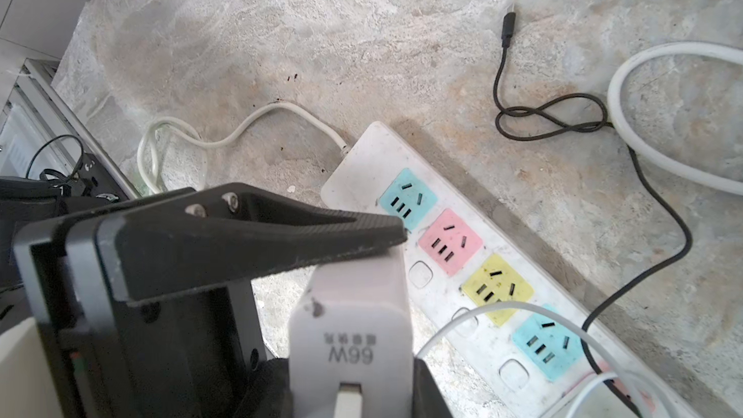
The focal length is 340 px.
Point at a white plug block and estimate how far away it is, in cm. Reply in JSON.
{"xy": [350, 332], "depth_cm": 7.5}
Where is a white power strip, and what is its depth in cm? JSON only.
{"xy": [469, 268], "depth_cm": 24.1}
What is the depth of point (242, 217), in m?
0.127
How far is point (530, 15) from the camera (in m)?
0.262
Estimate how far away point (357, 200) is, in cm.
27.5
